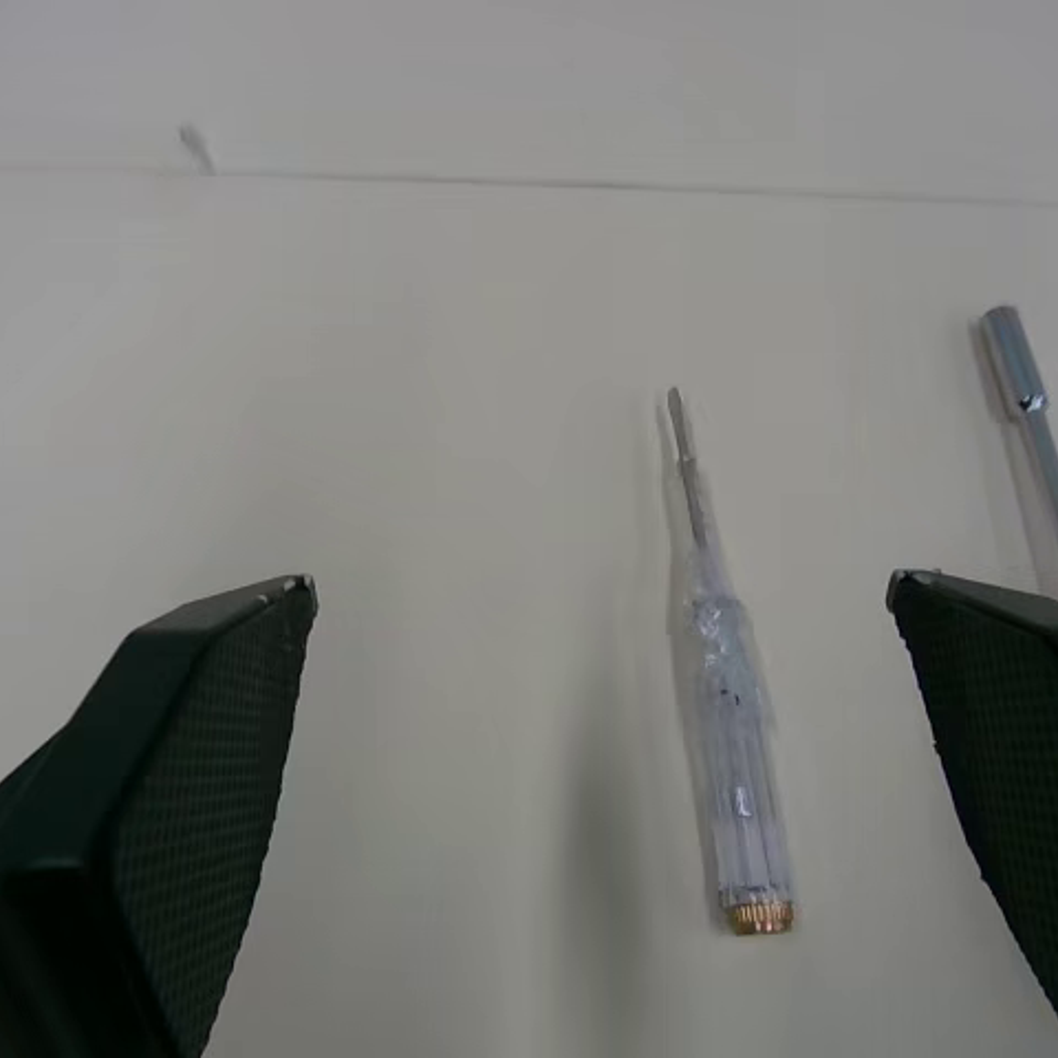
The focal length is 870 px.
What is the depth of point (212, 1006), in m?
0.072
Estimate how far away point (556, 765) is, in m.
0.189
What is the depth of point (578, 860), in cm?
17.9
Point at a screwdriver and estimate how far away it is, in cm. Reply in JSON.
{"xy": [730, 710], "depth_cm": 19.1}
